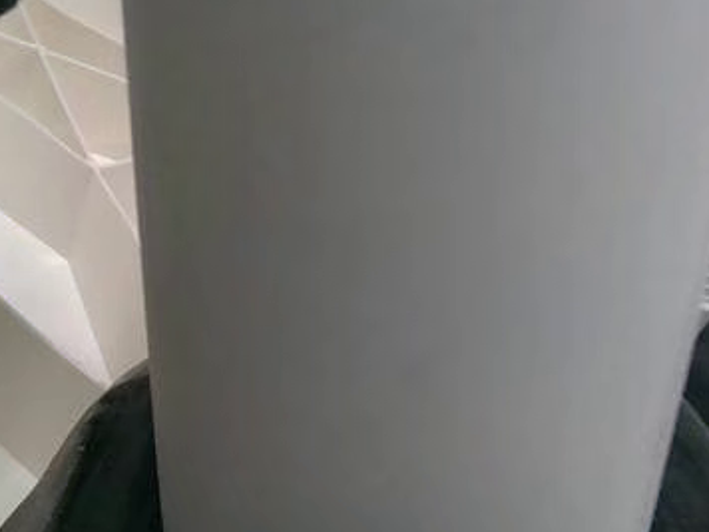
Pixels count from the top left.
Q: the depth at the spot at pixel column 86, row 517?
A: 0.059 meters
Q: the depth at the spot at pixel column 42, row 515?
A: 0.060 meters
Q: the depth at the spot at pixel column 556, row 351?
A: 0.053 meters
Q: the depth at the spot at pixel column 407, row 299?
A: 0.051 meters
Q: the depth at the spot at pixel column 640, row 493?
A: 0.058 meters
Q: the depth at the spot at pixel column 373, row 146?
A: 0.049 meters
